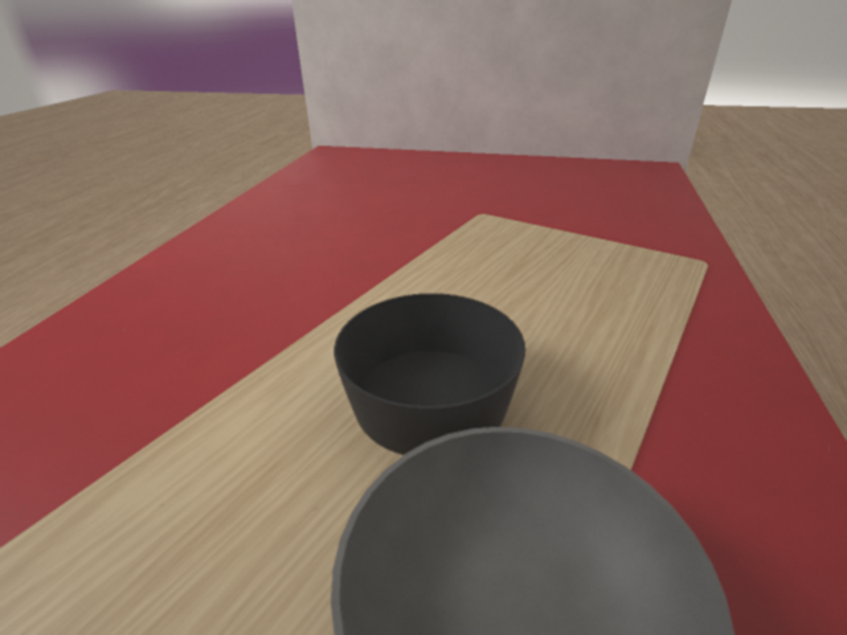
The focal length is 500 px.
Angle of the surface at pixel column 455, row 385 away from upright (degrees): 90 deg
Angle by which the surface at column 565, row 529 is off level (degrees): 30 deg
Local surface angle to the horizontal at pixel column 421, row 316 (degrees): 81 deg
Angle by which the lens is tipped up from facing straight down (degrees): 56 deg
